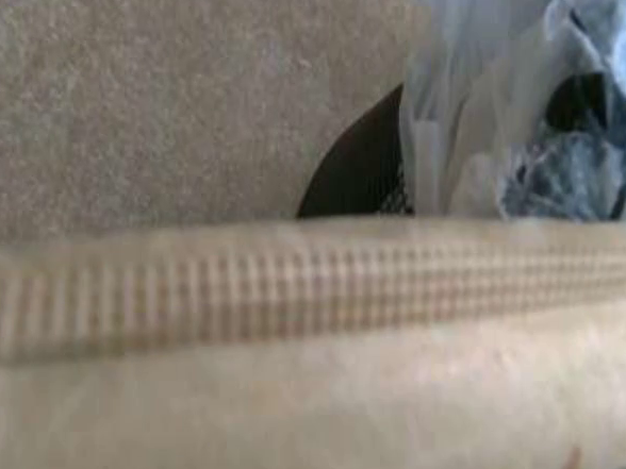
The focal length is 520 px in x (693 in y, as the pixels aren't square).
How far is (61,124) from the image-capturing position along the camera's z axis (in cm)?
36.0

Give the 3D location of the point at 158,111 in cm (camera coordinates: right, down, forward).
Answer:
(-10.6, -6.4, 37.9)

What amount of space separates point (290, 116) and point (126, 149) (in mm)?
116

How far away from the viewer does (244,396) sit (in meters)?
0.047

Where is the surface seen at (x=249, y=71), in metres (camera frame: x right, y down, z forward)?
(-0.046, -0.093, 0.405)

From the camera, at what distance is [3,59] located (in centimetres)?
36.3

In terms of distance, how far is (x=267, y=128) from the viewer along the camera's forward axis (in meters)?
0.396

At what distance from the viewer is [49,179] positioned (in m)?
0.351

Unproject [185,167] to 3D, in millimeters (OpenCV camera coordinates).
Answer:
(-86, -35, 373)

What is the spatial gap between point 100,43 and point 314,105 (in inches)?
6.02

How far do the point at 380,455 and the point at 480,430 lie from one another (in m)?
0.010

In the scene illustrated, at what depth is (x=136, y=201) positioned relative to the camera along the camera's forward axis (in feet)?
1.179

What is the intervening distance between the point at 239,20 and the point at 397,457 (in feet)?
1.310

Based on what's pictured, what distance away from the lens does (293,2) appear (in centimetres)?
43.3

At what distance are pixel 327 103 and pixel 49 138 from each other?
19.2cm

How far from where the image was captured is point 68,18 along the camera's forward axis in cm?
38.1

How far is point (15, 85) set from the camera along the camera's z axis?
360mm

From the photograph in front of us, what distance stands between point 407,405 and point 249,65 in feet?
1.247
